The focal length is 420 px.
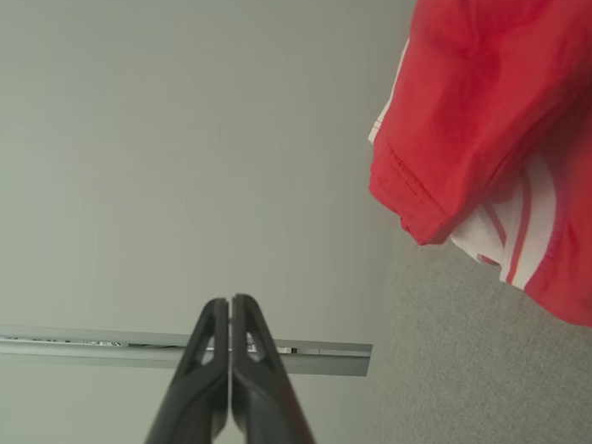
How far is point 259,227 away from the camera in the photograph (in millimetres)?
734

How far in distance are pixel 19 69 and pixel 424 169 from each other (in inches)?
25.82

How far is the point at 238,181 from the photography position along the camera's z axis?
71.1 centimetres

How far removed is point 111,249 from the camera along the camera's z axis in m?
0.71

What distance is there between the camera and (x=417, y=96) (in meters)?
0.28

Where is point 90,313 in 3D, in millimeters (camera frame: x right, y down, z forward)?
(-389, 170, 728)

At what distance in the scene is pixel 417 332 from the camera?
13.72 inches

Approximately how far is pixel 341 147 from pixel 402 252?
34.1cm

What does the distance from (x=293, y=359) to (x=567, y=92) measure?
0.69 metres

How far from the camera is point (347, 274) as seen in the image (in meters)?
0.77

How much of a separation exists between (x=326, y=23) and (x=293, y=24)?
49 millimetres

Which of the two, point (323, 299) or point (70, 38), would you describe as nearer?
point (70, 38)

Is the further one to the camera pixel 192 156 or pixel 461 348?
pixel 192 156

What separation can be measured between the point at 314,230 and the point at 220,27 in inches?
13.87

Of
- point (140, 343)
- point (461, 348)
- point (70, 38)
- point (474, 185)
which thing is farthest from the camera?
point (140, 343)

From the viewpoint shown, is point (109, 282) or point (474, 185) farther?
point (109, 282)

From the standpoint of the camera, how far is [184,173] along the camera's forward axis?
2.282 ft

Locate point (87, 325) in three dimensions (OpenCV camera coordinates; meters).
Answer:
(-0.398, 0.196, 0.733)

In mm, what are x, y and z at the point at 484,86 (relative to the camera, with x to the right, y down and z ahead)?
(101, -73, 255)

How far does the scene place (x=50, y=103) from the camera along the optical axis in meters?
0.64

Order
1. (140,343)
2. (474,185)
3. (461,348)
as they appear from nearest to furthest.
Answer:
(474,185)
(461,348)
(140,343)

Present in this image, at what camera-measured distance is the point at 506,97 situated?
22.7 centimetres

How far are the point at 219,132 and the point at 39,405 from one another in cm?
66.0
